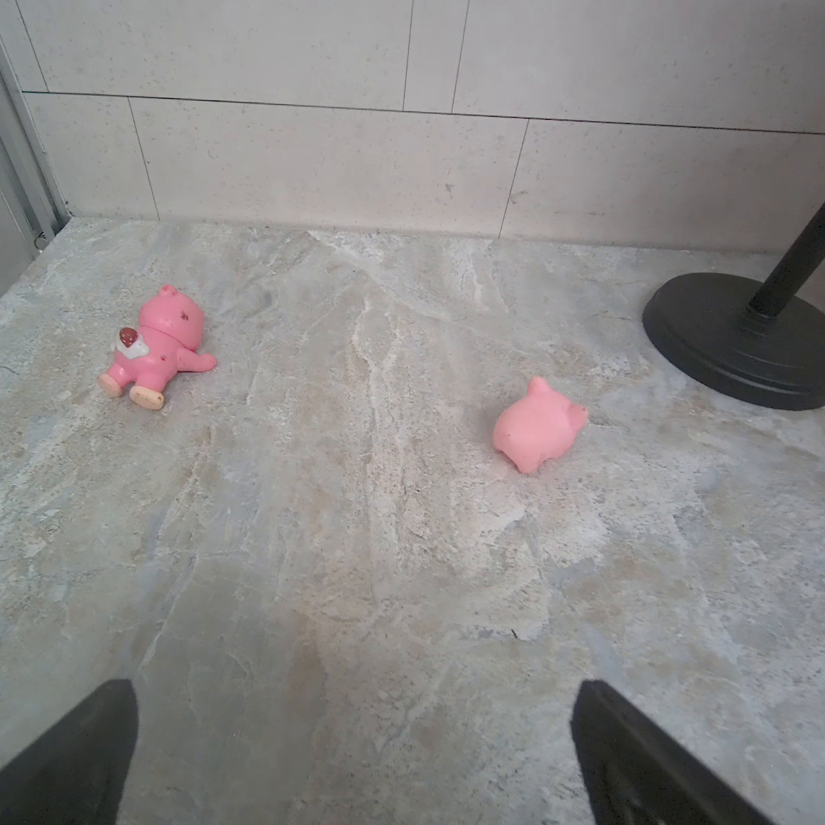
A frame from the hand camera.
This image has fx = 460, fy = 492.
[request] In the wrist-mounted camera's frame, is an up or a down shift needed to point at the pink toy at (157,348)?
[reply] up
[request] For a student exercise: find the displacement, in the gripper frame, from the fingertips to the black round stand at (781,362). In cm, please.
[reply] right by 24.3 / up by 0.3 / forward by 19.0
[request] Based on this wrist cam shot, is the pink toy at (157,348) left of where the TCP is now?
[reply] Yes.
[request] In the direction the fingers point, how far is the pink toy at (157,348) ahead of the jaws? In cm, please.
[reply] 17.1
